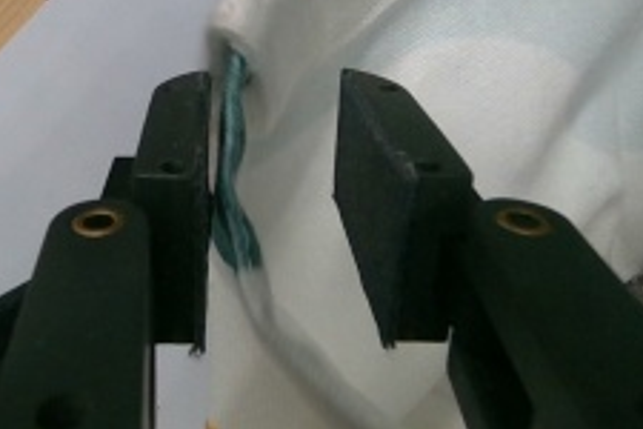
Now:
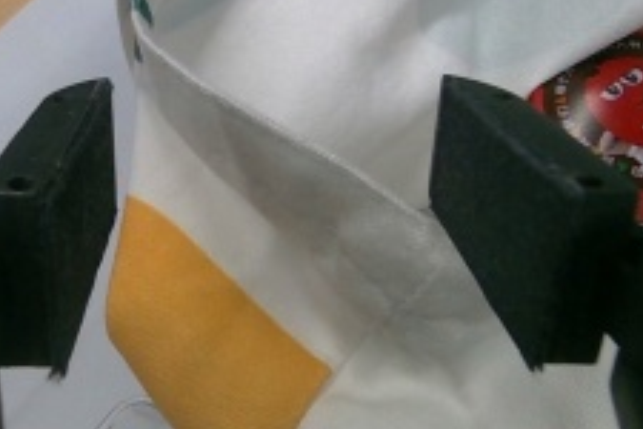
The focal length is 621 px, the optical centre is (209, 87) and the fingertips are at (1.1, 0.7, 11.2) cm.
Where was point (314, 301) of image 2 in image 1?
out of view
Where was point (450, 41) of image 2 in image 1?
[598, 133]
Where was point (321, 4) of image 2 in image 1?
[456, 117]
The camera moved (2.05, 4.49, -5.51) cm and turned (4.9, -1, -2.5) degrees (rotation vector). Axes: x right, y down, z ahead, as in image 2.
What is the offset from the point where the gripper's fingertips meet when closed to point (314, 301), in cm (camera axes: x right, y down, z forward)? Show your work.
In image 1: out of view, so can't triangulate
Depth ≈ 15.7 cm
Right of the camera = (x − centre x) × depth / focal length = (314 − 209) × 15.7 / 621 = 2.7 cm
Down from the camera = (y − centre y) × depth / focal length = (301 − 87) × 15.7 / 621 = 5.4 cm
From the fingertips = (right, down, depth) − fingertips = (2.7, 5.4, 15.7) − (1.1, 0.7, 11.2) = (1.6, 4.7, 4.5) cm
Would the fingertips close on that exact spot? no
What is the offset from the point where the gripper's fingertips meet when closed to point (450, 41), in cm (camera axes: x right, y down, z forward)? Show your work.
In image 1: (598, 133)
Lens distortion: small
With the camera's turn undone = (598, 133) rotated by (-4.9, 1, 2.5) degrees = (614, 205)
Disparity in x = 614 − 450 = 164 px
Pixels from centre = 614 − 209 = 405 px
Depth = (focal length × move right − pixels from centre × move ahead) / disparity = (621 × 2.05 − 405 × (-5.51)) / 164 = (1273.05 − (-2231.55)) / 164 = 3504.6 / 164 = 21.4 cm
Right of the camera = (x − centre x) × depth / focal length = (450 − 209) × 21.4 / 621 = 8.3 cm
Down from the camera = (y − centre y) × depth / focal length = (41 − 87) × 21.4 / 621 = -1.6 cm
From the fingertips = (right, down, depth) − fingertips = (8.3, -1.6, 21.4) − (1.1, 0.7, 11.2) = (7.2, -2.3, 10.2) cm
Would the fingertips close on that exact spot? no
